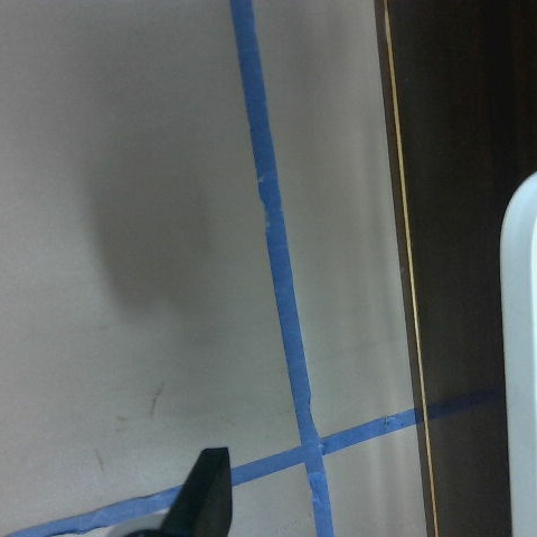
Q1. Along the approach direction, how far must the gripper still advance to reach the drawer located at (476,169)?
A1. In the gripper's forward direction, the gap from the tips to the drawer located at (476,169) measures 5 centimetres.

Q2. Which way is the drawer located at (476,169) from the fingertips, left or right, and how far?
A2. The left/right displacement of the drawer located at (476,169) relative to the tool tip is 4 centimetres to the right.

